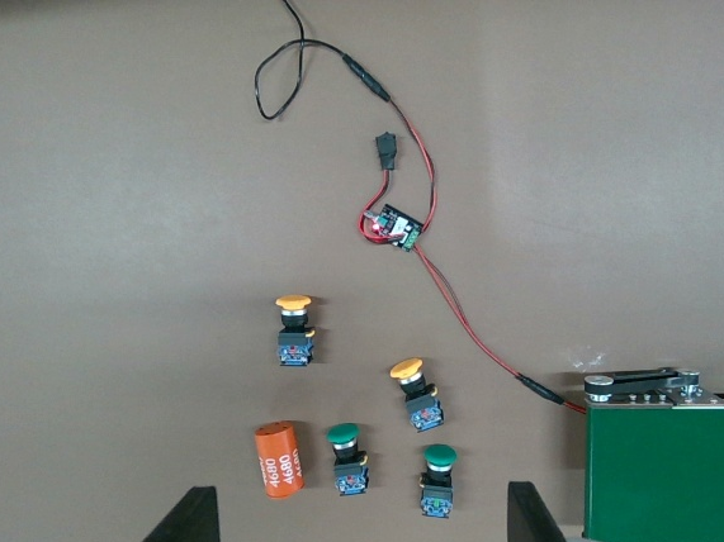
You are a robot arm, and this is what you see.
1. Which appears later when sweeping across the photo from right to left, the orange cylinder at (275, 442) or the yellow-capped button at (408, 367)? Format: JSON
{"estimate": "the orange cylinder"}
2. Keeping the yellow-capped button at (408, 367) visible while masking the orange cylinder at (275, 442), from which side of the image should a card slide in: right or left? Format: JSON
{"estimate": "left"}
